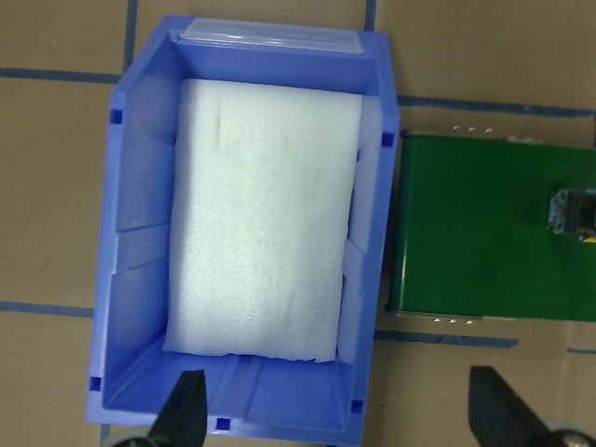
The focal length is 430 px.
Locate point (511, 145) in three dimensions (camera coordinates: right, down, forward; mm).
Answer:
(179, -67, 365)

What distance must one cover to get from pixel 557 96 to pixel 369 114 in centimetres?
21.7

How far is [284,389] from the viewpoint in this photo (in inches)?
14.28

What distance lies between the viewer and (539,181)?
1.204 ft

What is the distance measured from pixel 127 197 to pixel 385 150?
7.53 inches

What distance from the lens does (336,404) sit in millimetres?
347

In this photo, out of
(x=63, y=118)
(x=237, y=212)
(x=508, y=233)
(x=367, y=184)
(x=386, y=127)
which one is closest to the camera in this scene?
(x=386, y=127)

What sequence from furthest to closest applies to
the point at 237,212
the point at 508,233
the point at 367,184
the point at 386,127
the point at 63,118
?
1. the point at 63,118
2. the point at 237,212
3. the point at 508,233
4. the point at 367,184
5. the point at 386,127

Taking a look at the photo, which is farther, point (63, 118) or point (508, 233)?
point (63, 118)

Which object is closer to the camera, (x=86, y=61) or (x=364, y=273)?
(x=364, y=273)

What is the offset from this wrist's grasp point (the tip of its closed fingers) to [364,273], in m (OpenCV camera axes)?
(0.034, -0.023, 0.150)

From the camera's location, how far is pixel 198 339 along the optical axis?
0.414 meters

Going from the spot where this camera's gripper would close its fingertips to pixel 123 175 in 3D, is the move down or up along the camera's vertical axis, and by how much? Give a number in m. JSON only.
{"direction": "up", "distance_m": 0.093}

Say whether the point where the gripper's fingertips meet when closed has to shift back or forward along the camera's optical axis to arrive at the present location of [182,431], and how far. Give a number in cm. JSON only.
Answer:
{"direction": "back", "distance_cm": 4.1}

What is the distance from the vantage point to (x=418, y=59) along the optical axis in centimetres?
43.3

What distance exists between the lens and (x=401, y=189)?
37.5 centimetres

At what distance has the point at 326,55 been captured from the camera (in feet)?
1.214

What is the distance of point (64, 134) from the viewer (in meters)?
0.438

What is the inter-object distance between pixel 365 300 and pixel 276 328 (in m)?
0.133

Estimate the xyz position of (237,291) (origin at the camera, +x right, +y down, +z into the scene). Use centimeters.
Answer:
(-6.1, 6.4, 41.2)

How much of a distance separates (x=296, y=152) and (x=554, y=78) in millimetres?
273

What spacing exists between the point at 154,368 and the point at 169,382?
0.095 feet

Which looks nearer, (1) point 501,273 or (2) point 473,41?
(1) point 501,273

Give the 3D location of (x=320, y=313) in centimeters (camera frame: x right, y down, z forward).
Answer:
(1.9, 8.5, 41.4)

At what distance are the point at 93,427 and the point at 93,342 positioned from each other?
20.8 cm

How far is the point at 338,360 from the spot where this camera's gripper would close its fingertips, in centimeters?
24.4

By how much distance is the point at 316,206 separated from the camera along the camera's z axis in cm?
40.9
